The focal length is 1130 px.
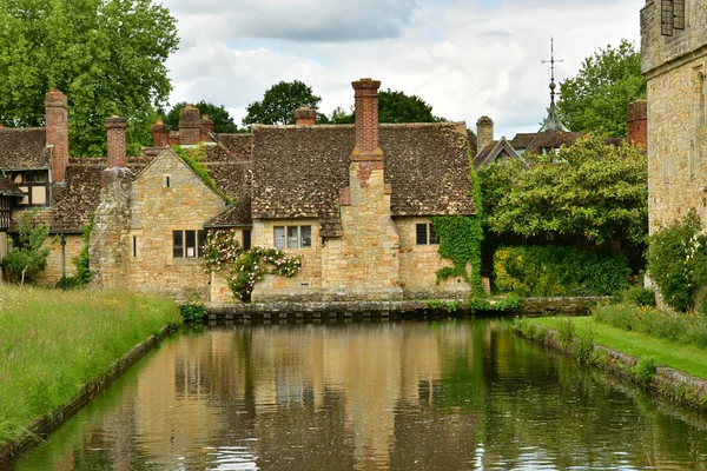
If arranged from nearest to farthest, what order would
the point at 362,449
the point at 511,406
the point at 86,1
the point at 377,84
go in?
the point at 362,449 < the point at 511,406 < the point at 377,84 < the point at 86,1

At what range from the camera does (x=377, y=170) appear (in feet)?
149

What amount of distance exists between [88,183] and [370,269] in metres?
14.3

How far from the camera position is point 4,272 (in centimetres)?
4631

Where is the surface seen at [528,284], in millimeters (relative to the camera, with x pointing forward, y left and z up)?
(45125, -7012, -1960)

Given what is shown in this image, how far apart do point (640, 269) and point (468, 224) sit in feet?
24.1

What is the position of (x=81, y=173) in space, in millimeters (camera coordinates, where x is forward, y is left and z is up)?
(51062, 12317, 2805)

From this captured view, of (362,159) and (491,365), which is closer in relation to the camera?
(491,365)

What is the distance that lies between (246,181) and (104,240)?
280 inches

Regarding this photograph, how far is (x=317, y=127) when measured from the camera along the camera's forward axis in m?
49.2

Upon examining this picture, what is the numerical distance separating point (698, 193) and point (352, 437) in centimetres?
1468

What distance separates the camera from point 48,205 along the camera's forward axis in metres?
49.8

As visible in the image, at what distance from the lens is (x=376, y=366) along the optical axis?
26609 mm

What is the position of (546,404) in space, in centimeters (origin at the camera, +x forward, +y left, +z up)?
(2058, -352, -309)

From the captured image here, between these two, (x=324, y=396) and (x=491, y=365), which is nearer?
(x=324, y=396)

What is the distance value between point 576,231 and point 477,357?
57.8 feet

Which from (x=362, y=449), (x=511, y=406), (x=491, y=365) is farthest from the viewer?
(x=491, y=365)

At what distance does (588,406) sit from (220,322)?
23909 millimetres

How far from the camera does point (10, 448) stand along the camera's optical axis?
16203 millimetres

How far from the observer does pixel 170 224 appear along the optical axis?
156 ft

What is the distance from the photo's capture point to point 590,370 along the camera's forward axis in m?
25.0

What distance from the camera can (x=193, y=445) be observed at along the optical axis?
1723 cm
